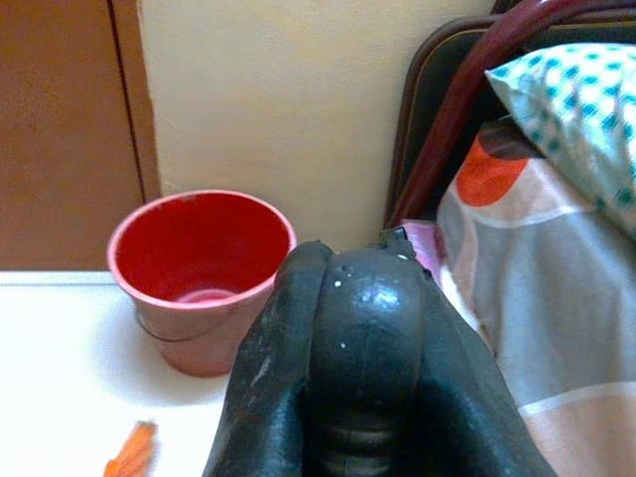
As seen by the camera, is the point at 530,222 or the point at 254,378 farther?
the point at 530,222

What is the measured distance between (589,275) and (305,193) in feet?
1.755

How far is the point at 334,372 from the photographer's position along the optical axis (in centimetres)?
5.7

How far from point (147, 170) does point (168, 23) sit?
272 mm

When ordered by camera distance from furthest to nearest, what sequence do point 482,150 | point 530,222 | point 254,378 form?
1. point 482,150
2. point 530,222
3. point 254,378

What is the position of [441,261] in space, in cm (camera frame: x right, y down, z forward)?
(19.4, 4.7, 65.2)

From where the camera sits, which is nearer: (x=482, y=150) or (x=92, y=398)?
(x=482, y=150)

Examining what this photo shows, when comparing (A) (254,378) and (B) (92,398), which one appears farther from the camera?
(B) (92,398)

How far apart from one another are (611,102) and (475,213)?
205mm

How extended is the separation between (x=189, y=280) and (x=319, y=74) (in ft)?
1.629

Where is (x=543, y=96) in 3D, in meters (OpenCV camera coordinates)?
(0.267, -0.163, 0.486)

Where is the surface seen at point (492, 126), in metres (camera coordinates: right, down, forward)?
(0.241, -0.149, 0.568)

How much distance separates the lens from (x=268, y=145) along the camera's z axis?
0.742 m

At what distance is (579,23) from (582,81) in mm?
135

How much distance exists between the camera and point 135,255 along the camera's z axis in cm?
70.3

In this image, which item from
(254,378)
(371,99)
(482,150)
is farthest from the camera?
(371,99)

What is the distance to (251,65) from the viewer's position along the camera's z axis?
63.6 centimetres

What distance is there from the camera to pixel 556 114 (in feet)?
1.514

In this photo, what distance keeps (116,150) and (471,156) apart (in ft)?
1.966

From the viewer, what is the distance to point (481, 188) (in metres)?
0.565

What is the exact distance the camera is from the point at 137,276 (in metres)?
0.706

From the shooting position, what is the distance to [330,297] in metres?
0.061

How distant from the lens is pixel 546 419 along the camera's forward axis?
43.4 centimetres
